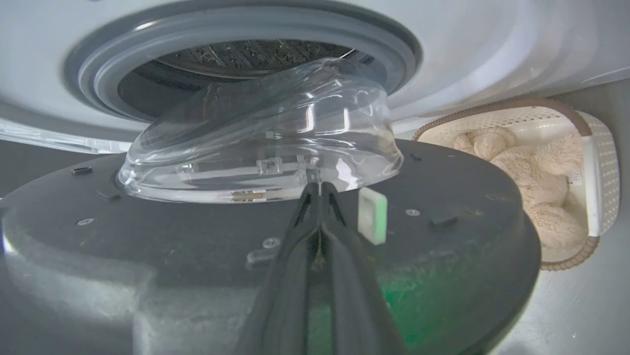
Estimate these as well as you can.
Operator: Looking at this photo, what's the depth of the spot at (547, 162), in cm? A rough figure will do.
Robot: 36 centimetres.
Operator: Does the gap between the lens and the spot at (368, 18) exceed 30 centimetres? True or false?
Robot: False.
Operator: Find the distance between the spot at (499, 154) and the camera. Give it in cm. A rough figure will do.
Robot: 41 centimetres.
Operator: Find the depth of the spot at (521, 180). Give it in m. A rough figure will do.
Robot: 0.36 metres.
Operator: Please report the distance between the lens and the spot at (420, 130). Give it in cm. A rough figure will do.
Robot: 47 centimetres.
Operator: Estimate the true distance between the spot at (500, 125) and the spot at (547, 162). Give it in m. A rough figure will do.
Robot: 0.09 metres.
